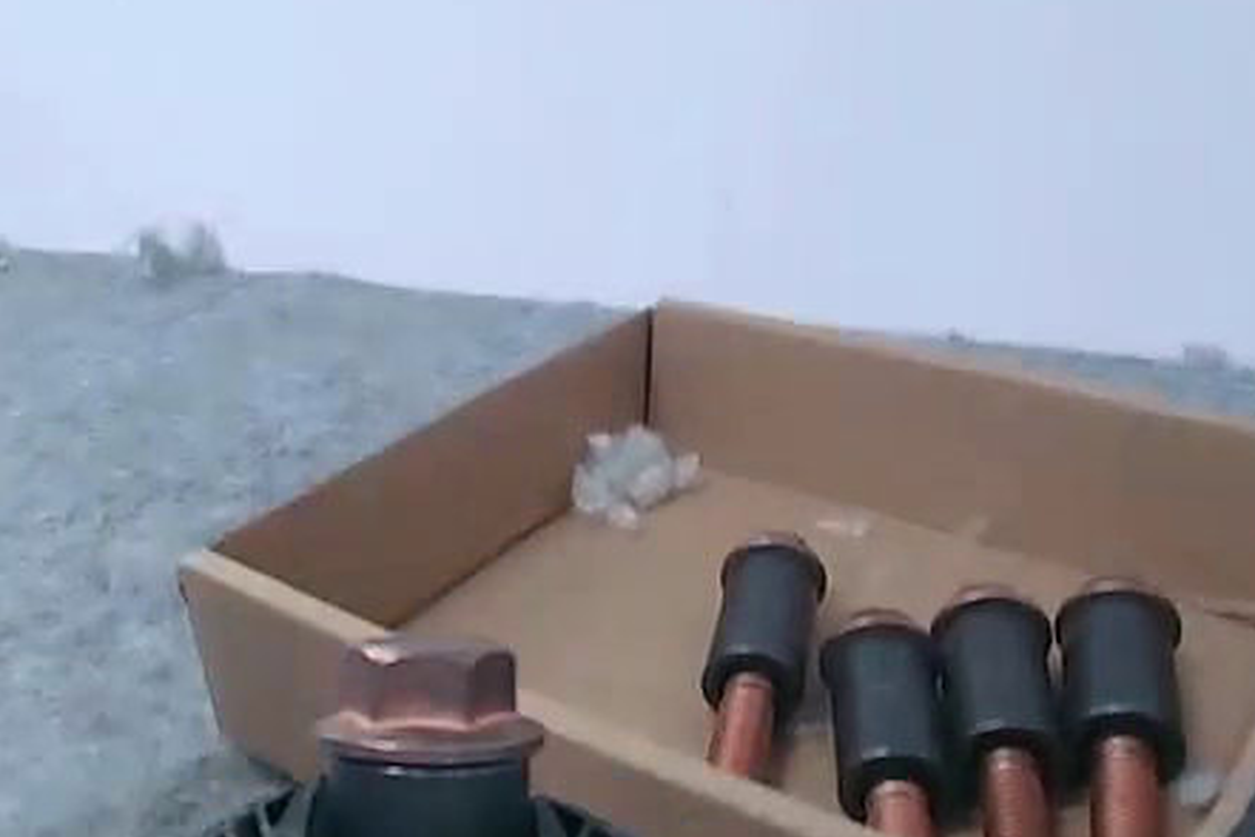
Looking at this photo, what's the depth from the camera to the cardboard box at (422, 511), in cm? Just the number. 25.7
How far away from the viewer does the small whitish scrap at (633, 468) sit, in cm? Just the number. 29.1
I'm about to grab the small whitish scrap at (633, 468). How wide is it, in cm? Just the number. 2.1
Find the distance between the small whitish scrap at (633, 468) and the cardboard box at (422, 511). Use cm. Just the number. 5.8
